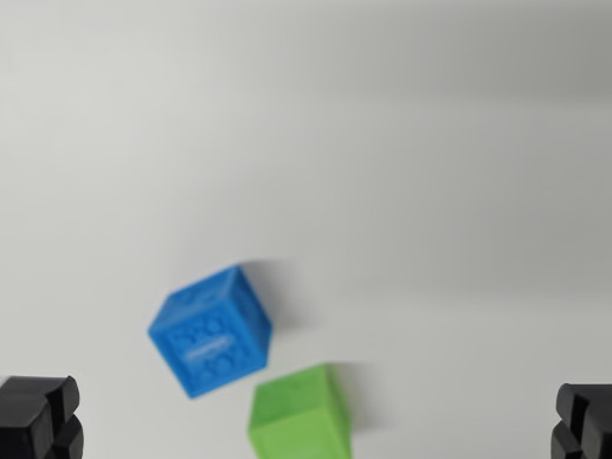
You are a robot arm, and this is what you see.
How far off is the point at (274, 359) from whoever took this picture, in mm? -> 422mm
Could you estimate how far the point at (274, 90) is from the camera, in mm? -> 365mm
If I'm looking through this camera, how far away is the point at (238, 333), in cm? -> 36.2cm
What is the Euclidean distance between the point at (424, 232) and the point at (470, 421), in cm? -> 15.1cm
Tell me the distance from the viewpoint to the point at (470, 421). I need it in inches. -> 17.1in
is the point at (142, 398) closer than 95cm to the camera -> yes
